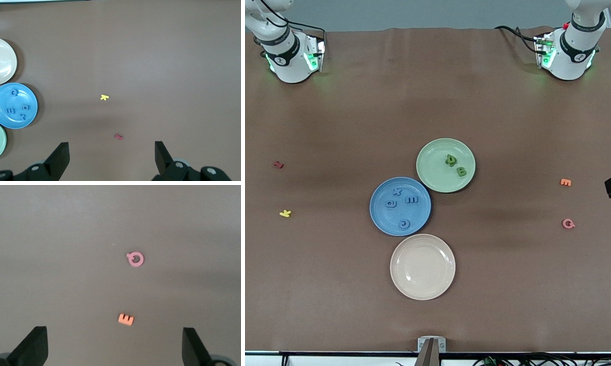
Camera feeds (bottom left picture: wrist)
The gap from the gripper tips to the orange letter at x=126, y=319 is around 37.2 cm.
